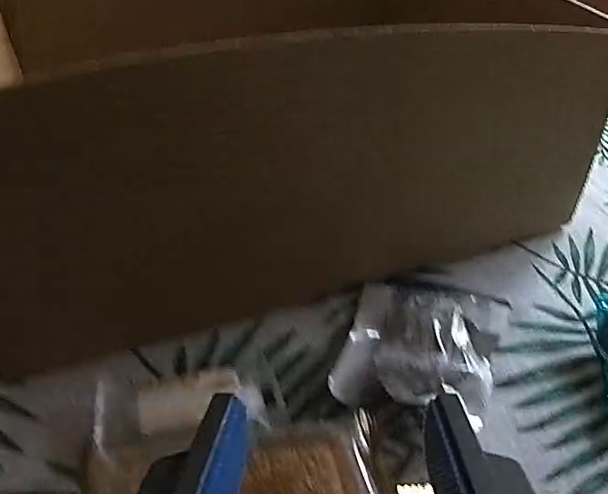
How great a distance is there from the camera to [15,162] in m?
0.148

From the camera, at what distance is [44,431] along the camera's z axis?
18.7 centimetres

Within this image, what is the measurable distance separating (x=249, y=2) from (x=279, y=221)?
23.4cm

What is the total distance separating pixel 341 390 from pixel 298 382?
0.076 ft

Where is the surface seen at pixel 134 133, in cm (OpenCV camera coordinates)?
(-5.1, -3.4, 15.9)

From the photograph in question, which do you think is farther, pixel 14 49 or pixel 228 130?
pixel 14 49

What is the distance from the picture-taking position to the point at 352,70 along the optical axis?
174 mm

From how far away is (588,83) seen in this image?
22.5 cm

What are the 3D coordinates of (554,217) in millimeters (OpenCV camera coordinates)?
(138, -17, 285)

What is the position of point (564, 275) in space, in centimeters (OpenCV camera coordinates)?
(13.5, 1.4, 26.7)

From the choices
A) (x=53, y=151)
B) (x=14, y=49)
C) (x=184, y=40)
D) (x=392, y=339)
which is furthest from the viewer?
(x=184, y=40)

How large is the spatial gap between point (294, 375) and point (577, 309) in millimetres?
142

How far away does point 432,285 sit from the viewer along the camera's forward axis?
0.257 m

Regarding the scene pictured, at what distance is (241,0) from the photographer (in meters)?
0.367

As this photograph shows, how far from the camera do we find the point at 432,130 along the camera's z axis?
20.7cm

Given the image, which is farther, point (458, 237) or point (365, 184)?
point (458, 237)

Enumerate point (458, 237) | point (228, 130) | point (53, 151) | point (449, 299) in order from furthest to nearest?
1. point (458, 237)
2. point (449, 299)
3. point (228, 130)
4. point (53, 151)

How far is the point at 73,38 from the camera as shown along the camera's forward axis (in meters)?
0.336

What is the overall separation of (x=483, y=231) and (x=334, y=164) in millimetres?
103

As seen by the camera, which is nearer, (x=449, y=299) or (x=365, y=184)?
(x=365, y=184)

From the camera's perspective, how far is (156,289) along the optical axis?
0.668ft

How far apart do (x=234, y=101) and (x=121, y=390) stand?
10.8 centimetres

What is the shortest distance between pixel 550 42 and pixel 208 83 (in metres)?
0.138
